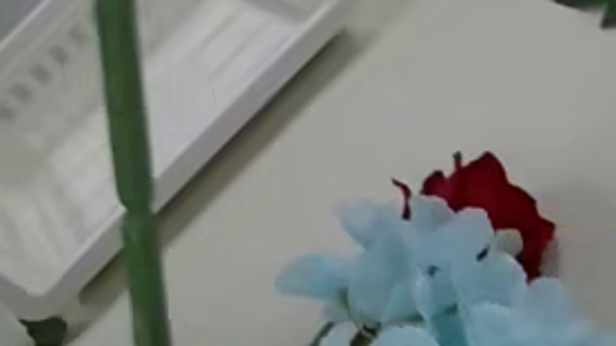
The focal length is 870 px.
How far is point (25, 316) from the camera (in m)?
0.645
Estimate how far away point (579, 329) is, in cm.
33.4
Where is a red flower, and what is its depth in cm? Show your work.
Pixel: (486, 182)
Edge pixels: (452, 170), (548, 245)
Apparent span = √((548 − 452)² + (245 − 170)²) = 122 px
Physical span ≈ 6.3 cm
Distance = focal length × physical span ÷ apparent span = 870 × 6.3 ÷ 122 = 44.9 cm
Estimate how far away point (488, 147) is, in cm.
53.2
